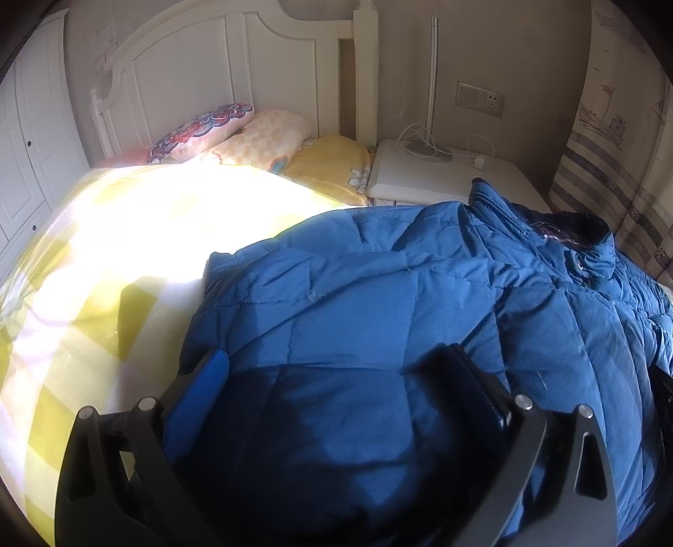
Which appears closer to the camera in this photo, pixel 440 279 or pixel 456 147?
pixel 440 279

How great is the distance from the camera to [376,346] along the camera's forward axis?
4.04 inches

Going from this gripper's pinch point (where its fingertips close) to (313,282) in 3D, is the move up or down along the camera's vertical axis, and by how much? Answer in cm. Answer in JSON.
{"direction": "up", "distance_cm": 3.2}

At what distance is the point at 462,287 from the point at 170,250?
0.682 ft

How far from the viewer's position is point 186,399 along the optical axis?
6.9cm

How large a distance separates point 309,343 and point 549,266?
19.1 centimetres

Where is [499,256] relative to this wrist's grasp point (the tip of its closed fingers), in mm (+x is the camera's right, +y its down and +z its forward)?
(115, -49, 26)

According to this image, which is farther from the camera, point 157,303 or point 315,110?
point 315,110

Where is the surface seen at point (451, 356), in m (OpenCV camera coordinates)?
(0.046, 0.032, 0.094)

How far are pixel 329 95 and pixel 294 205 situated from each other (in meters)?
0.684

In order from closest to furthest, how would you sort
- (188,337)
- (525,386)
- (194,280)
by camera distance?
(525,386) < (188,337) < (194,280)

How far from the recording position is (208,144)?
21.86 inches

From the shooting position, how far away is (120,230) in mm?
165

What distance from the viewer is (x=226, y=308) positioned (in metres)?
0.115

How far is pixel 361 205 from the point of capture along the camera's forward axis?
1.837 feet

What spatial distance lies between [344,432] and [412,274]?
0.076m

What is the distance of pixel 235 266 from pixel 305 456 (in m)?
0.108

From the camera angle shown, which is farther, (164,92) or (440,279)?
(164,92)

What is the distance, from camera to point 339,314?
109 millimetres

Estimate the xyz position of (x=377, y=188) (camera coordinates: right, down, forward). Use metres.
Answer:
(0.095, -0.200, 0.557)

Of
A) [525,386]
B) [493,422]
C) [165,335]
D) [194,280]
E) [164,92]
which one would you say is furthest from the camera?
[164,92]

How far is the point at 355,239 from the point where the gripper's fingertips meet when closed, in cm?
7.7

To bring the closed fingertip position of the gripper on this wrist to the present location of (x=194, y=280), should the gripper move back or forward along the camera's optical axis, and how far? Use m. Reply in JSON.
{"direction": "forward", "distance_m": 0.046}

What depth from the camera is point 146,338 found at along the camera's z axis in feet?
0.465

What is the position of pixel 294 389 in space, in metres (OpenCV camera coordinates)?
(-0.016, 0.043, 0.092)

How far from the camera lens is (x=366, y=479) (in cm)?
6.6

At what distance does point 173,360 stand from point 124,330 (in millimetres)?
47
